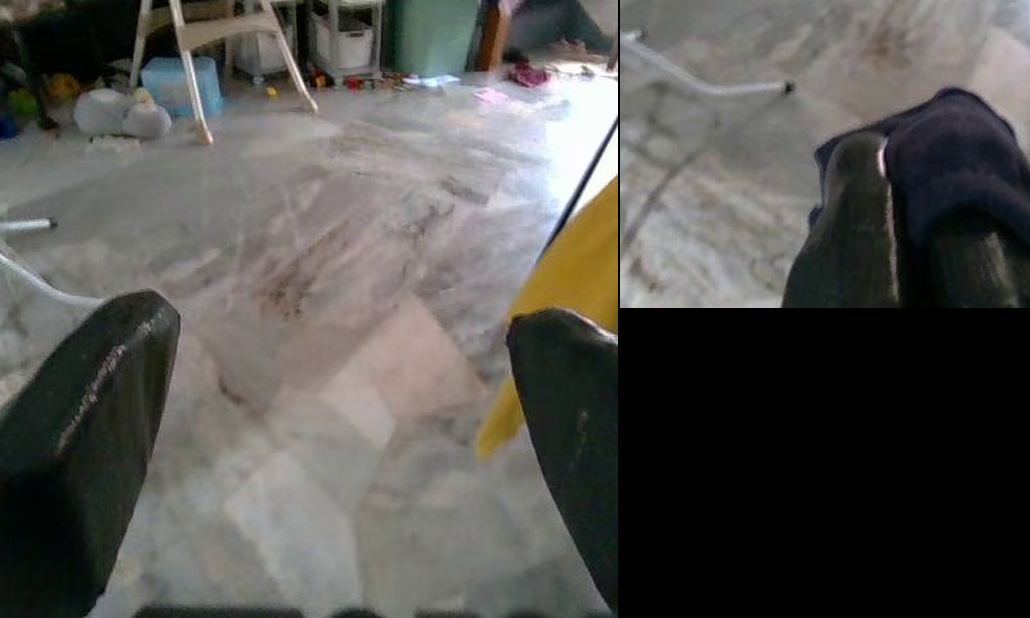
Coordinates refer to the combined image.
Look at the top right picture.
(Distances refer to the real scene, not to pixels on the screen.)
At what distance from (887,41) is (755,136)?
45.1 cm

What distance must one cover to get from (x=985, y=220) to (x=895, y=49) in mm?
1220

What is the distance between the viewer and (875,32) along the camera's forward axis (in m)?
1.292

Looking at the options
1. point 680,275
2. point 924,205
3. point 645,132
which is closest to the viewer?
point 924,205

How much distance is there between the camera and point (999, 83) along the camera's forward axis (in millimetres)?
1115

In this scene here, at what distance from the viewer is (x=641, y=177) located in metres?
1.064

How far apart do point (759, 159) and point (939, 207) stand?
1.005 metres

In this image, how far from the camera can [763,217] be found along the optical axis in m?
0.963

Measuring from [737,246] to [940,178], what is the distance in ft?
2.964

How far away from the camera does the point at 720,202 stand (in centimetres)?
99.9

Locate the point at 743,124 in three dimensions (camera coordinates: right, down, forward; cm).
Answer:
(-18.7, -6.9, 112.7)

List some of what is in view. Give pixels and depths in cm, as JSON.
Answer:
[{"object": "dark cloth", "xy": [965, 161], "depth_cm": 6.6}]

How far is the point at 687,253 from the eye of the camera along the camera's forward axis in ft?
3.071

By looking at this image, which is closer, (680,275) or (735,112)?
(680,275)

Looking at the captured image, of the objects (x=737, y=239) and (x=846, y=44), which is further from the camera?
(x=846, y=44)

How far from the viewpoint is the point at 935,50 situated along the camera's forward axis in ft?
3.999

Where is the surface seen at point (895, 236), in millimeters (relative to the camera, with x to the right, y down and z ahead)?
(9, 11, 61)

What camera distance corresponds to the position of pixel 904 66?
119.2 centimetres
